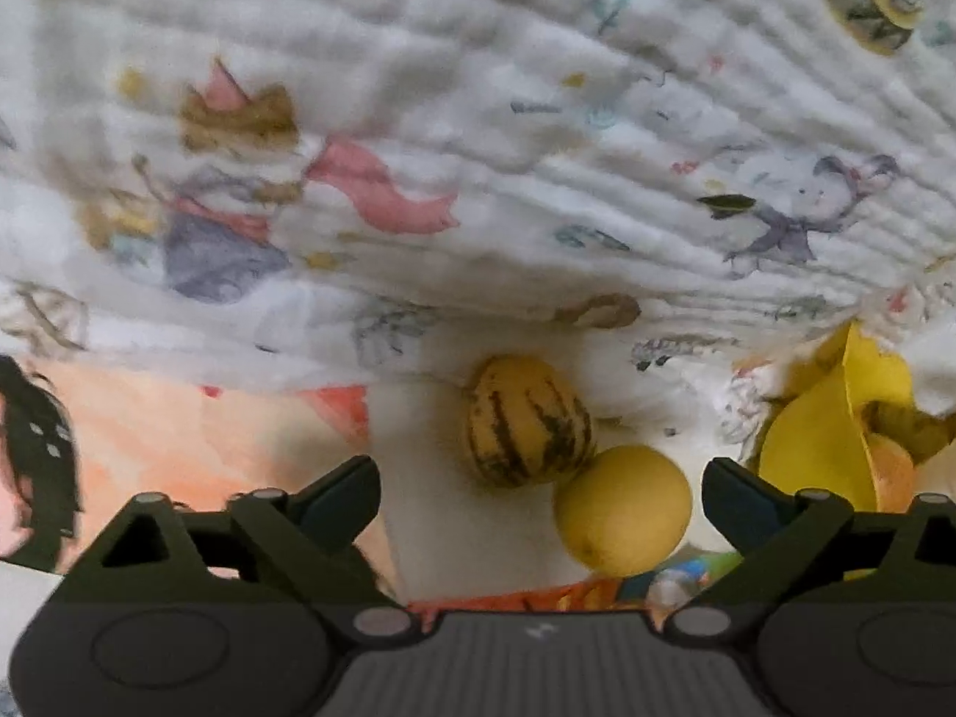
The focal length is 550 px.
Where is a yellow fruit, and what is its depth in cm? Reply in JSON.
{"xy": [624, 513], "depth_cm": 20.0}
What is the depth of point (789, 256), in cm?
18.5
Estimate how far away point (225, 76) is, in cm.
8.2
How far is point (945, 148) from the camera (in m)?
0.14
